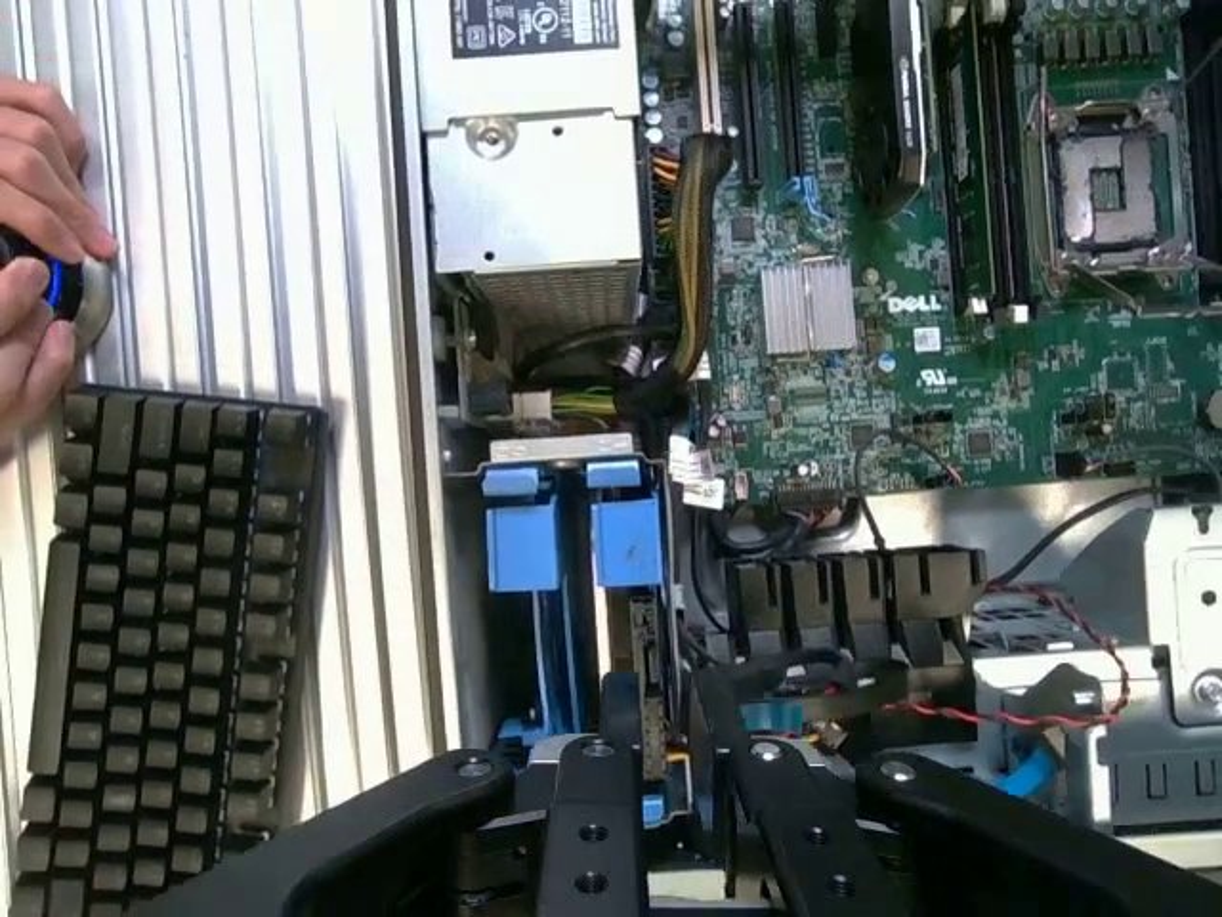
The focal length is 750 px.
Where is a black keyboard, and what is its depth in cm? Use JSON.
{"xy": [180, 568], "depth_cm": 36.2}
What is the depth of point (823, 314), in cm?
36.4
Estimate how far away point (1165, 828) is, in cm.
29.1
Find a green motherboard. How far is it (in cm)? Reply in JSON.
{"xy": [1058, 367], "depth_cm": 37.5}
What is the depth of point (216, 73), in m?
0.397
